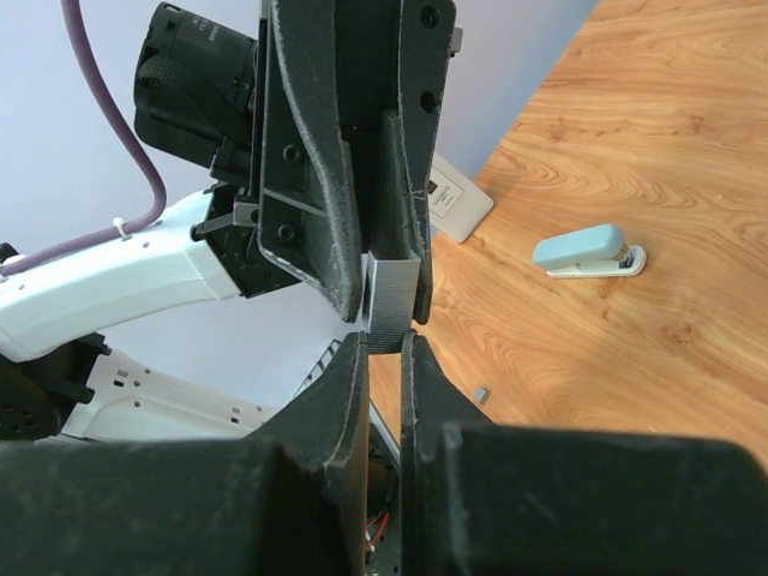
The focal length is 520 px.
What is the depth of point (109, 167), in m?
0.644
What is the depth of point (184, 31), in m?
0.244
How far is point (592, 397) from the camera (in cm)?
45.1
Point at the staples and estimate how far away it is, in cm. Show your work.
Position in the image: (393, 300)
Opposite edges: (365, 302), (413, 307)
Size in the image = √((413 − 365)² + (307 − 302)²) = 48 px
Physical size ≈ 1.3 cm
Distance = focal length × physical size / size in the image = 520 × 1.3 / 48 = 14.1 cm
